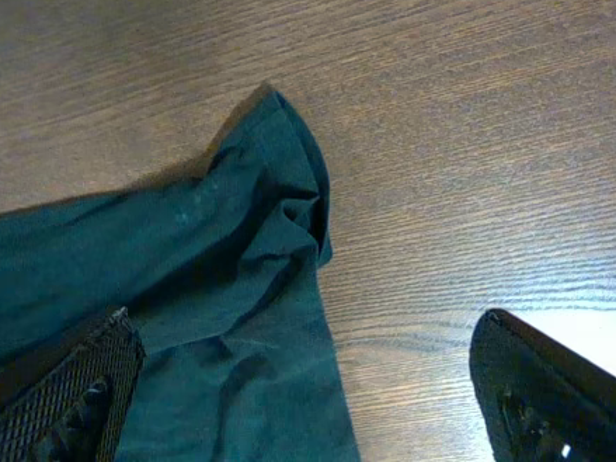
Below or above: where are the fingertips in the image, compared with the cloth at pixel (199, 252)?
below
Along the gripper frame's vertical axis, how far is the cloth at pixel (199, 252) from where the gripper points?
2.5 inches down
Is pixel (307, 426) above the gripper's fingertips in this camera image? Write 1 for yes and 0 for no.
0
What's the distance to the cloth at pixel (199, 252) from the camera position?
roughly 10.6 inches
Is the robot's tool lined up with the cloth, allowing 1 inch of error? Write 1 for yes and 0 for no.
0
